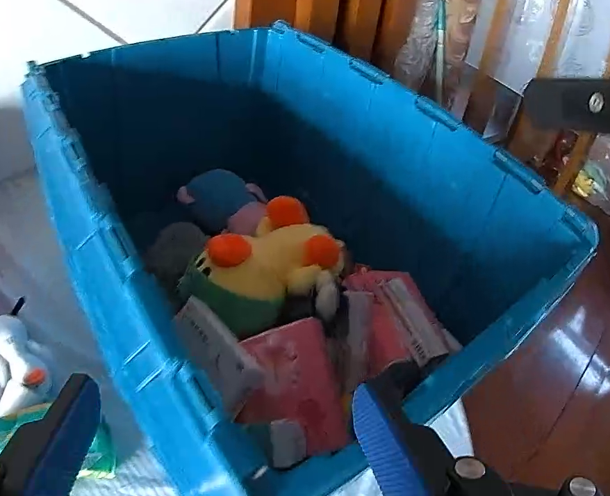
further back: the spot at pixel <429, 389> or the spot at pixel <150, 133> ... the spot at pixel <150, 133>
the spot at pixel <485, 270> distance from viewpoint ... 460 millimeters
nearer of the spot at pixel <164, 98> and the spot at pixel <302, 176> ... the spot at pixel <164, 98>
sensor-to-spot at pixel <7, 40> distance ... 551 millimeters
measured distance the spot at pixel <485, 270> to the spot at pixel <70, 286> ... 554 millimeters
